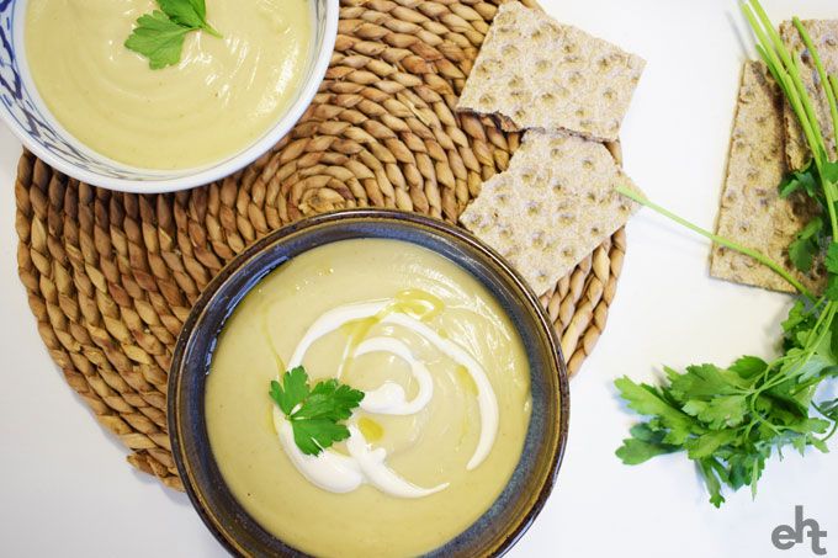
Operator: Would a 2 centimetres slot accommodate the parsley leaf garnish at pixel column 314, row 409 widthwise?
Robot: no
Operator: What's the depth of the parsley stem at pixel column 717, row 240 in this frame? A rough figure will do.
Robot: Somewhere near 54 centimetres.
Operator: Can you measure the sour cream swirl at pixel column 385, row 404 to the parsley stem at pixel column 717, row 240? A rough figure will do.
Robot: Looks like 17 centimetres.
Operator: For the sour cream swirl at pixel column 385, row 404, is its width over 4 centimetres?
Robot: yes
